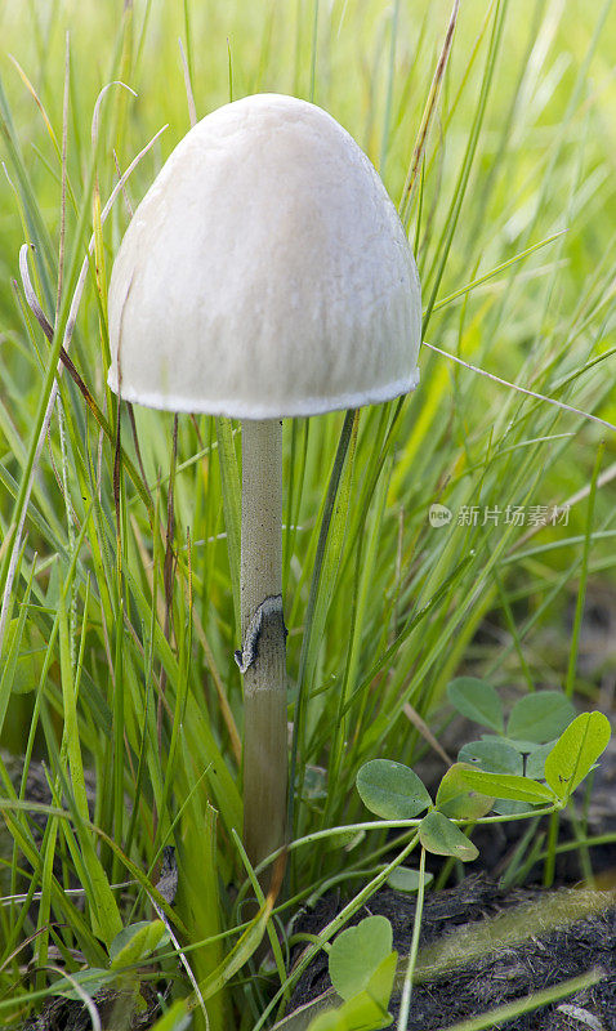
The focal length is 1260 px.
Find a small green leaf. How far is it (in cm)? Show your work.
Pixel: (507, 786)
Endpoints: (460, 775), (553, 798)
Apparent size = sqrt((553 - 460)^2 + (798 - 775)^2) = 96 px
Physical size: about 1.4 cm
Distance = focal length * physical size / apparent size = 1260 * 1.4 / 96 = 18.4 cm
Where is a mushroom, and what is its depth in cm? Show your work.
Pixel: (263, 342)
Endpoints: (253, 862), (268, 94)
Apparent size = sqrt((268 - 253)^2 + (862 - 94)^2) = 768 px
Physical size: about 9.9 cm
Distance = focal length * physical size / apparent size = 1260 * 9.9 / 768 = 16.2 cm
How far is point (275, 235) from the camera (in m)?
0.159
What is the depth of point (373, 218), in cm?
16.6
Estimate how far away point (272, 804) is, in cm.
19.3
